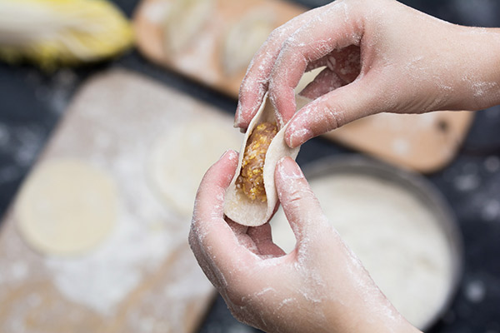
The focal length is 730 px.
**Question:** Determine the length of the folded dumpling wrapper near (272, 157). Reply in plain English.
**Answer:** It measures roughly 8.2 centimetres.

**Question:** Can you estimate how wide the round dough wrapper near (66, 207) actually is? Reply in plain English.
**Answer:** About 9.1 centimetres.

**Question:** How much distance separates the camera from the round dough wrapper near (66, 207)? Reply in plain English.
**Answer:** About 63.5 centimetres.

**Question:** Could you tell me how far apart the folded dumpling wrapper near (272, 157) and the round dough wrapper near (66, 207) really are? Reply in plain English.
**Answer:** Roughly 27.8 centimetres.

